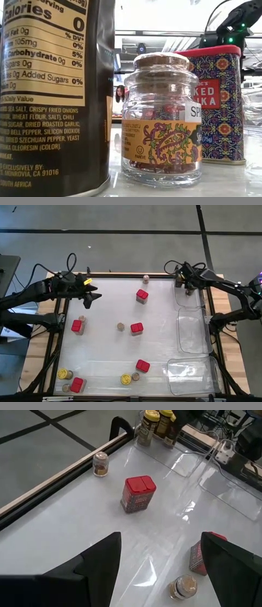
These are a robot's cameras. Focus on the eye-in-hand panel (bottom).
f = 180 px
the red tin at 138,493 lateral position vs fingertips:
3.0 cm left
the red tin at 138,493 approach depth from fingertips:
28.3 cm
